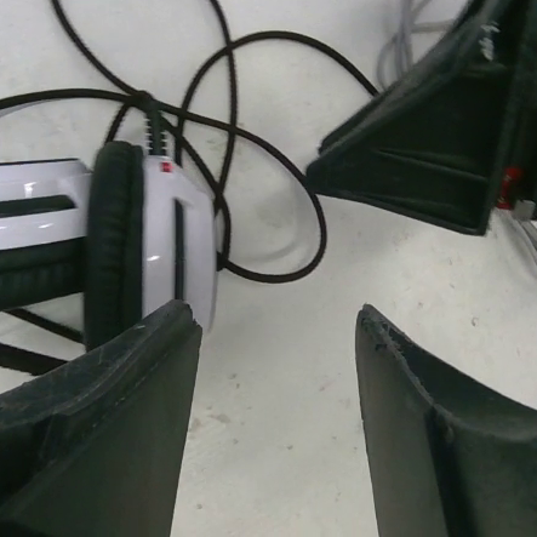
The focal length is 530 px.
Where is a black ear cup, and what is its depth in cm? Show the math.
Position in the image: (113, 300)
Edge pixels: (86, 245), (141, 245)
Apparent size = 141 - 86 = 55 px
Actual size ≈ 2.0 cm
Depth = focal length * actual size / apparent size = 530 * 2.0 / 55 = 19.3 cm
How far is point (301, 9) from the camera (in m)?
0.331
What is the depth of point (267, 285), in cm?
31.4
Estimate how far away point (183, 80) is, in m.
0.302
